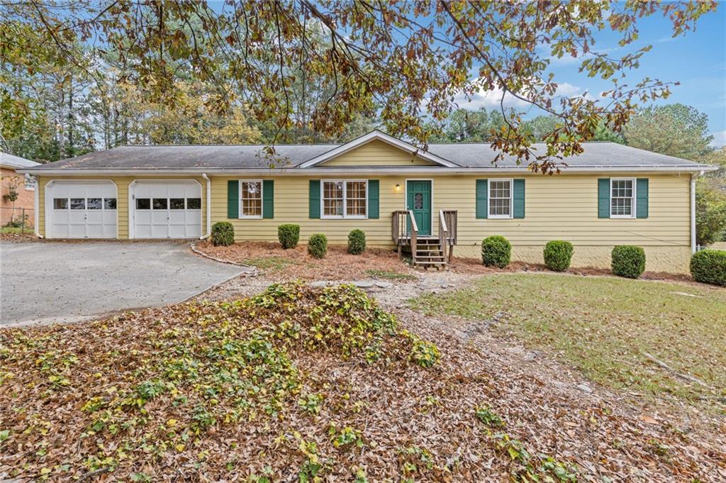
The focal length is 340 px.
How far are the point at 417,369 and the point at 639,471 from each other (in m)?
1.70

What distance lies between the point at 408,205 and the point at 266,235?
203 inches

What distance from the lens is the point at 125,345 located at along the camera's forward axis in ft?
10.5

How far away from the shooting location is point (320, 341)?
137 inches

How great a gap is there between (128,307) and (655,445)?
606 centimetres

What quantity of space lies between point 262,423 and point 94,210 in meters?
13.7

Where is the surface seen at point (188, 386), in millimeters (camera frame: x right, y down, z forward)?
(-1313, 1096, 2555)

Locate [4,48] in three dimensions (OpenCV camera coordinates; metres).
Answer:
(-3.81, -2.05, 3.60)

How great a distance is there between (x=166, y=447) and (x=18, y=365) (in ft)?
6.02

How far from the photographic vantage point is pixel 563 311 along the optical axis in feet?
18.6

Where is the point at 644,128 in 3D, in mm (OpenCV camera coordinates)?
(20520, -8260, 24656)

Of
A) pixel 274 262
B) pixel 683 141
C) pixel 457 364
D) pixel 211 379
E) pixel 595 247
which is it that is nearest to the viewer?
pixel 211 379

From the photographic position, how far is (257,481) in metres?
1.92

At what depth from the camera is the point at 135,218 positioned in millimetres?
12367

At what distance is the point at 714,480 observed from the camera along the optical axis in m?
2.26

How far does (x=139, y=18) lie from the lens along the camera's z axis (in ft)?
12.8

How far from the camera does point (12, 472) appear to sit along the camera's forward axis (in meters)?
1.83

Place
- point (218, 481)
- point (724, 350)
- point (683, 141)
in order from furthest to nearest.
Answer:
point (683, 141) → point (724, 350) → point (218, 481)

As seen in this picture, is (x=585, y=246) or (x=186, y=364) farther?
(x=585, y=246)

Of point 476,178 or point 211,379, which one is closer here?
point 211,379

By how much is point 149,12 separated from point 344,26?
2331 mm

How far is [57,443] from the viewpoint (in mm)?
2010

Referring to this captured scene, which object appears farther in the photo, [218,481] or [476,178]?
[476,178]
